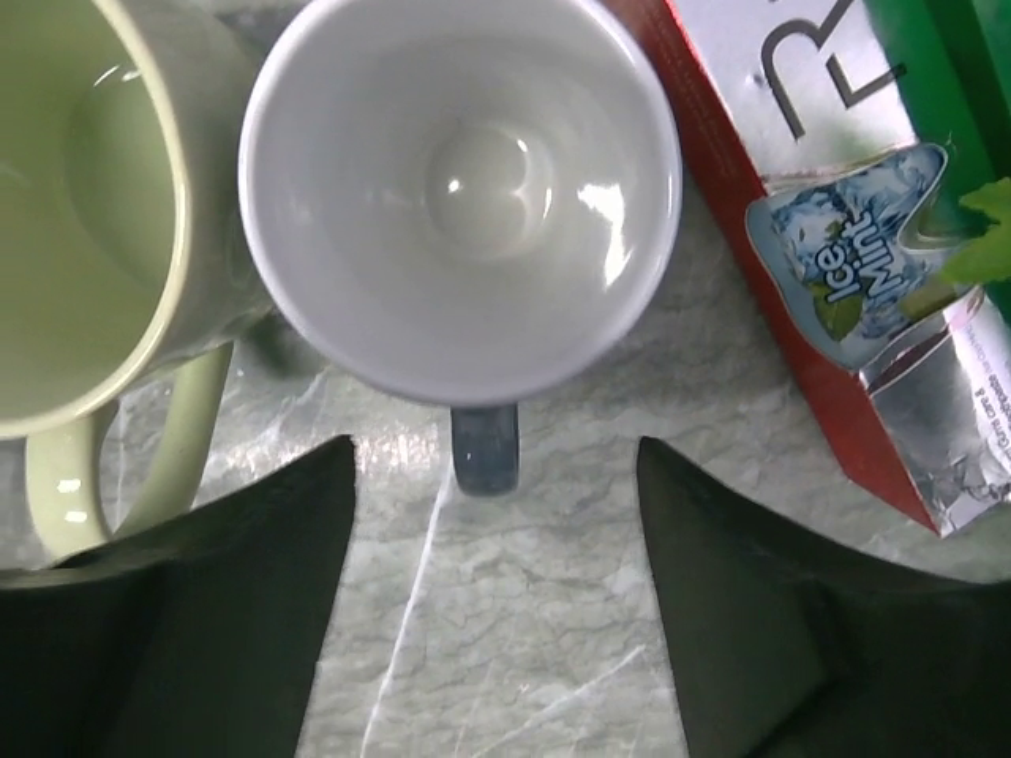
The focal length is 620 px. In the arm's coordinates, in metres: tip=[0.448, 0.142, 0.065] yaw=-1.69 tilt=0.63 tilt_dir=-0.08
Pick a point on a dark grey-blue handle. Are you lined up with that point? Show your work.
Dark grey-blue handle: at (485, 447)
Going straight down, the gripper lands at: (494, 452)
Offset right in the image ≈ 0.000 m
Offset up in the image ≈ 0.009 m
Image right, in the arm's axes = (cos(yaw), sin(yaw)) = (cos(-1.69), sin(-1.69)) = (-0.119, -0.993)
Image up, in the arm's axes = (-sin(yaw), cos(yaw)) = (0.993, -0.119)
Move = offset right × image right + offset up × image up = 0.000 × (-0.119, -0.993) + 0.009 × (0.993, -0.119) = (0.009, -0.001) m
Target = tip + move = (0.448, 0.142) + (0.009, -0.001) = (0.457, 0.141) m
Length of the move = √(0.009² + (-0.001)²) = 0.009 m
Lined up (within 0.02 m)? 0.009 < 0.02, so yes
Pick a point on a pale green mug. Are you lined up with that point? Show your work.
Pale green mug: at (95, 207)
Going straight down, the gripper lands at: (494, 452)
Offset right in the image ≈ -0.117 m
Offset up in the image ≈ 0.059 m
Image right, in the arm's axes = (cos(yaw), sin(yaw)) = (cos(-1.69), sin(-1.69)) = (-0.119, -0.993)
Image up, in the arm's axes = (-sin(yaw), cos(yaw)) = (0.993, -0.119)
Move = offset right × image right + offset up × image up = -0.117 × (-0.119, -0.993) + 0.059 × (0.993, -0.119) = (0.073, 0.109) m
Target = tip + move = (0.448, 0.142) + (0.073, 0.109) = (0.521, 0.251) m
Length of the move = √(0.073² + 0.109²) = 0.131 m
Lined up (within 0.02 m)? 0.131 ≥ 0.02, so no
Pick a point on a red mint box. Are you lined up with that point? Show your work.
Red mint box: at (790, 237)
Going straight down, the gripper lands at: (494, 452)
Offset right in the image ≈ 0.068 m
Offset up in the image ≈ 0.051 m
Image right, in the arm's axes = (cos(yaw), sin(yaw)) = (cos(-1.69), sin(-1.69)) = (-0.119, -0.993)
Image up, in the arm's axes = (-sin(yaw), cos(yaw)) = (0.993, -0.119)
Move = offset right × image right + offset up × image up = 0.068 × (-0.119, -0.993) + 0.051 × (0.993, -0.119) = (0.043, -0.074) m
Target = tip + move = (0.448, 0.142) + (0.043, -0.074) = (0.491, 0.068) m
Length of the move = √(0.043² + (-0.074)²) = 0.086 m
Lined up (within 0.02 m)? 0.086 ≥ 0.02, so no
